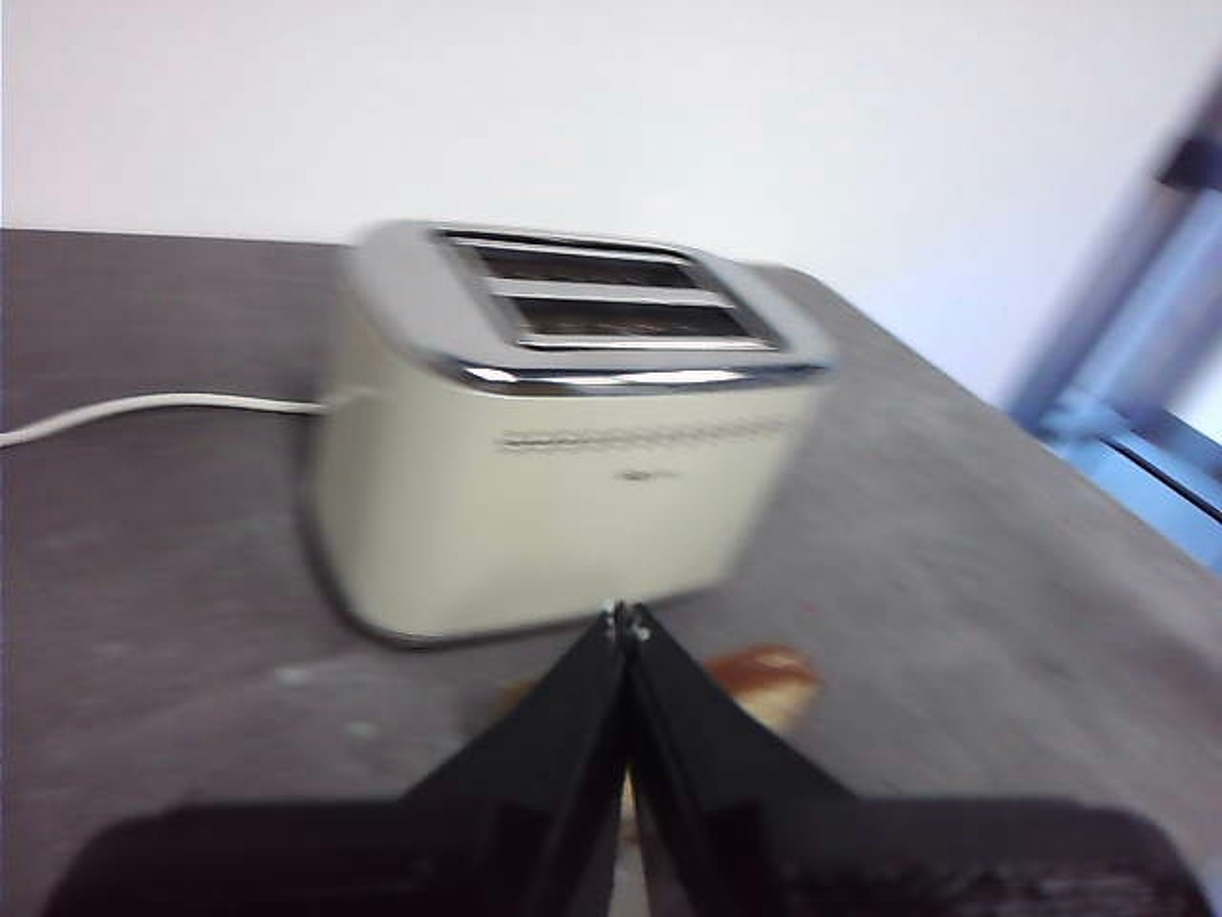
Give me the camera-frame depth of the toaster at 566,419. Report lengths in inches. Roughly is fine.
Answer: 15 inches
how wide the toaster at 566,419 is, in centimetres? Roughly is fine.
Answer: 25 centimetres
